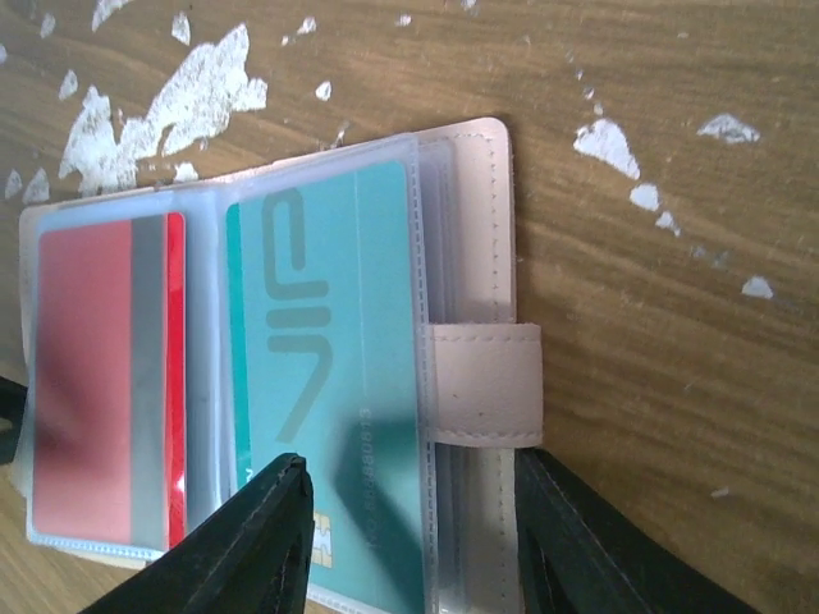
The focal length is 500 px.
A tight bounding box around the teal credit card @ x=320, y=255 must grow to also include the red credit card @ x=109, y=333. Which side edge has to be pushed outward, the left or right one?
left
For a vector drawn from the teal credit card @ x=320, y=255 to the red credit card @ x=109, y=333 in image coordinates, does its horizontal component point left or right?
left
